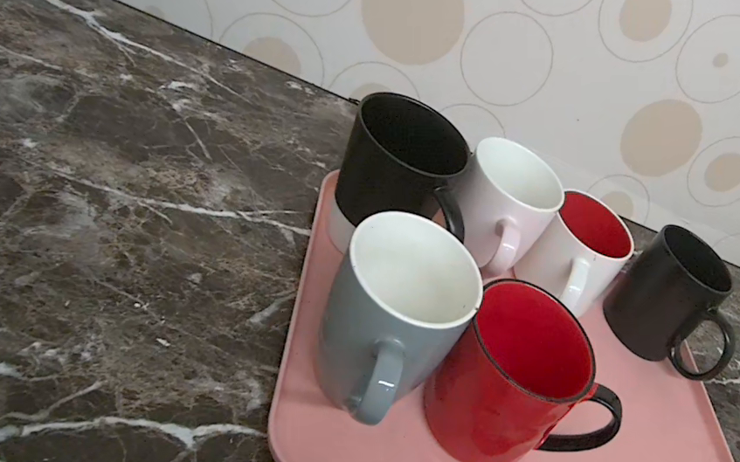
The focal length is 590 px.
quick q: the spot at pixel 188,109 under 80 cm from the cam? Answer: Yes.
Estimate depth: the spot at pixel 455,100. Answer: 66.7 cm.
So how far away from us is the spot at pixel 585,364 in this picture? Answer: 35.8 cm.
Compute the depth of the spot at pixel 204,156 in camera coordinates. Answer: 49.7 cm.
Work out which of the spot at pixel 704,451 and the spot at pixel 535,311 is closer to the camera. Answer: The spot at pixel 535,311.
distance camera the spot at pixel 672,207 Answer: 72.7 cm.
need distance the spot at pixel 204,156 to the spot at pixel 585,364 Answer: 32.2 cm.
What distance is there between the spot at pixel 188,109 and the spot at pixel 672,207? Answer: 58.7 cm.
